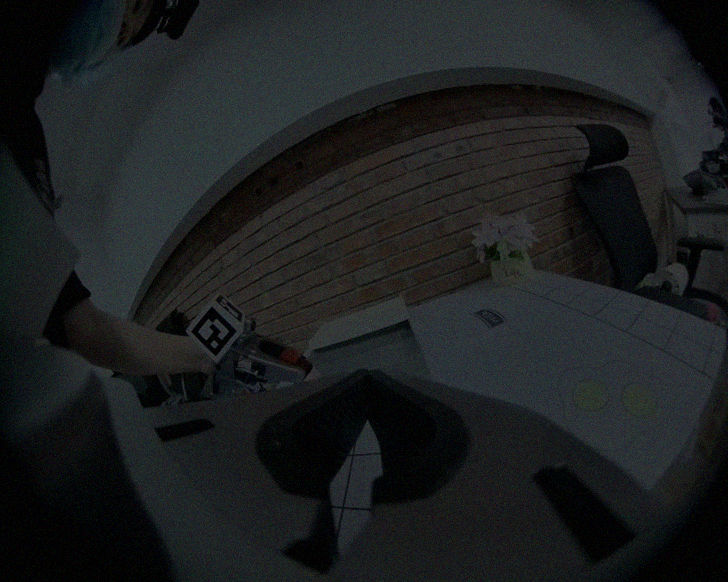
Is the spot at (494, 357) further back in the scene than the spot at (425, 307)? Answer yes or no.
No
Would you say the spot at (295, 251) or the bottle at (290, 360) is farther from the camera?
The spot at (295, 251)
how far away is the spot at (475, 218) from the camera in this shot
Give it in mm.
Roughly 489 millimetres
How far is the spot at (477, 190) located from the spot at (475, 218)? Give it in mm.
Roughly 95 millimetres
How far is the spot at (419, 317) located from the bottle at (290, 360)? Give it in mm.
Roughly 361 millimetres
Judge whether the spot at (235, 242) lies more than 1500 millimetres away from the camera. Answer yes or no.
No
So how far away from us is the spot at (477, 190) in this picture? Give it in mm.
Roughly 467 millimetres
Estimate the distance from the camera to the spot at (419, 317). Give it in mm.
Roughly 488 millimetres
